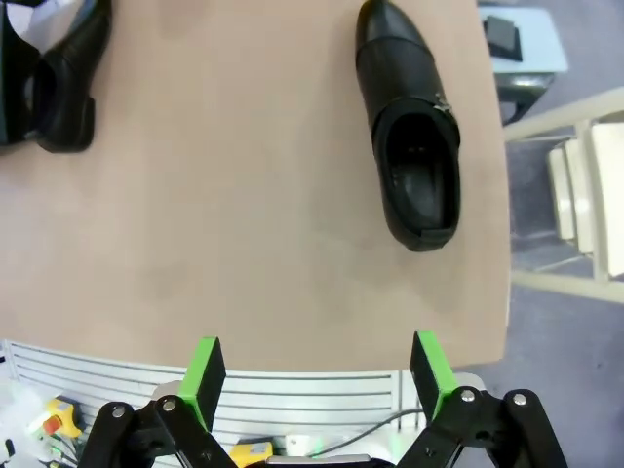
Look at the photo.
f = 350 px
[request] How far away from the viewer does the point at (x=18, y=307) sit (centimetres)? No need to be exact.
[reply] 48 cm
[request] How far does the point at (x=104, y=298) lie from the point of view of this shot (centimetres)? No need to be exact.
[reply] 44 cm
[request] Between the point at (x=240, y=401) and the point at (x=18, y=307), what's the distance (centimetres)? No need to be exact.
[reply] 45 cm
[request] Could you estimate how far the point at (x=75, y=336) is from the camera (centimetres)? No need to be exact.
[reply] 46 cm
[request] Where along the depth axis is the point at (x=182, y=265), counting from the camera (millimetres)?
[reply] 414 mm
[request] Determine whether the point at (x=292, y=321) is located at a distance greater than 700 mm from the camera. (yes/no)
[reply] no
